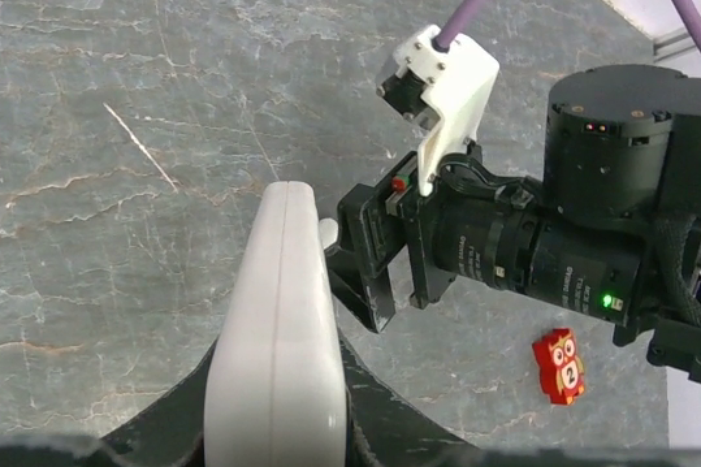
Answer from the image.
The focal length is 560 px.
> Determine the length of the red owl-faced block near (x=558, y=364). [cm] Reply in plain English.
Judging from the image, the red owl-faced block near (x=558, y=364) is about 7.8 cm long.
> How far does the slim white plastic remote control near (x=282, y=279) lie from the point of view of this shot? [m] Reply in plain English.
Measured from the camera, the slim white plastic remote control near (x=282, y=279) is 0.101 m away.
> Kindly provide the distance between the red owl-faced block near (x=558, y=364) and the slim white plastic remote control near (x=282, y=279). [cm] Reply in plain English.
Between the red owl-faced block near (x=558, y=364) and the slim white plastic remote control near (x=282, y=279), the distance is 54.5 cm.
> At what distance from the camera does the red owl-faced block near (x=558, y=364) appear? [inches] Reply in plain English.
Looking through the camera, the red owl-faced block near (x=558, y=364) is about 22.1 in away.
